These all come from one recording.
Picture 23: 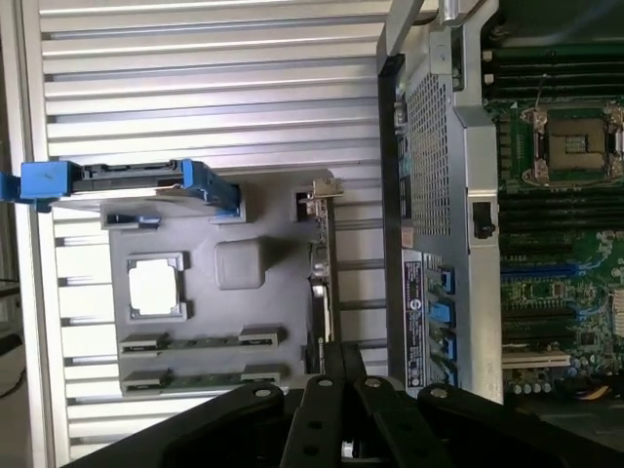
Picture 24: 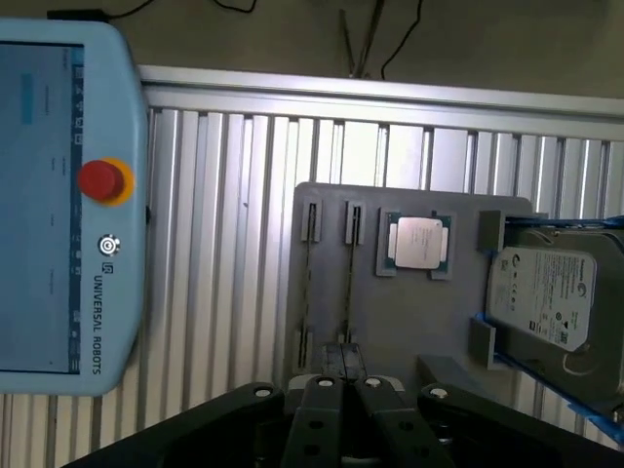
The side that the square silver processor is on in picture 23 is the left.
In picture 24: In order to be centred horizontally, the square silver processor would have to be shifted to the left.
